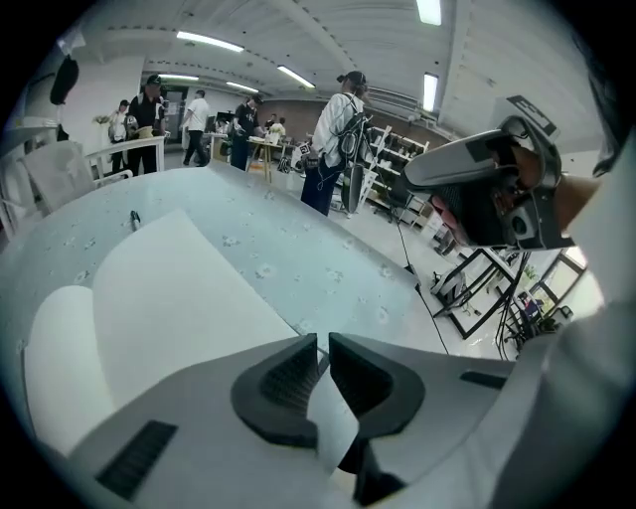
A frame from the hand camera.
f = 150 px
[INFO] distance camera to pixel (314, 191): 4.4 feet.
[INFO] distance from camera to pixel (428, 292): 5.2 feet.
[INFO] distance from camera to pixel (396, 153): 9.7 feet.
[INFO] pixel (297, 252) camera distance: 0.7 feet.
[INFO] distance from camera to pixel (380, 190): 11.4 feet.
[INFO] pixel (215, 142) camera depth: 8.9 feet.
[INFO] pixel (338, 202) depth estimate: 8.6 feet.
